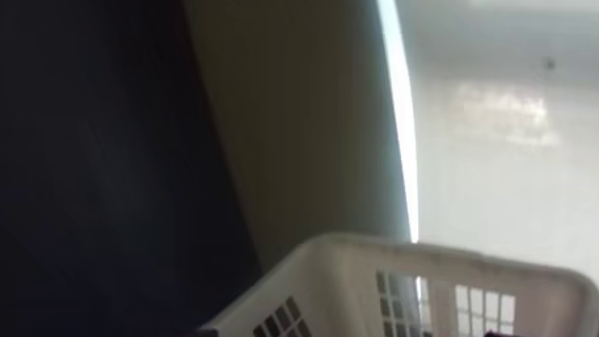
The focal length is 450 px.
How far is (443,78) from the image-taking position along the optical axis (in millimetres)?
684

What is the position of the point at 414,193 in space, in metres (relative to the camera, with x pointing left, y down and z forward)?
(-0.211, 0.044, 0.813)

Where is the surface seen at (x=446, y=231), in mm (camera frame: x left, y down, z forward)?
(-269, 113, 793)

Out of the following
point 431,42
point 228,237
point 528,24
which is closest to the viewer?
point 528,24

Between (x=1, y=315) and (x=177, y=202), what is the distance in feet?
1.759

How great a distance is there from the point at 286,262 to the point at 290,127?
436mm

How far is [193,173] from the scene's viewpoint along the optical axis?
1.168m

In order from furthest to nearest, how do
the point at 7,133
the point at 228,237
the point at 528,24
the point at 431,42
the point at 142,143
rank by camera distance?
the point at 228,237
the point at 142,143
the point at 7,133
the point at 431,42
the point at 528,24

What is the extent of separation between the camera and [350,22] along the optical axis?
2.528 feet

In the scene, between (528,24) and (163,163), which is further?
(163,163)

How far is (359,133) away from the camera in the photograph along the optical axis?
0.853 meters

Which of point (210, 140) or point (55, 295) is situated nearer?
point (55, 295)

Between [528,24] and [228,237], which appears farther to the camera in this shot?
[228,237]

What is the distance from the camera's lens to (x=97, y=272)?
100.3 cm

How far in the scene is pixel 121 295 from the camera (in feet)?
3.429

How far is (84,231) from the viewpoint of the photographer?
0.980 m

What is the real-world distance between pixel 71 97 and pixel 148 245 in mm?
416

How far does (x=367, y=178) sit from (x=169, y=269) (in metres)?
0.594

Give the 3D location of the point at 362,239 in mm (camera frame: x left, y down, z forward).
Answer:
(-87, 98, 617)

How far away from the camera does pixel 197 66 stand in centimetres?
116.1

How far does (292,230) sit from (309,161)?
0.738ft

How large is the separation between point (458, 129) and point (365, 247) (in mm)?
257

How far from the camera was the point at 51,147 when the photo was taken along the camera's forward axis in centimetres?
91.7
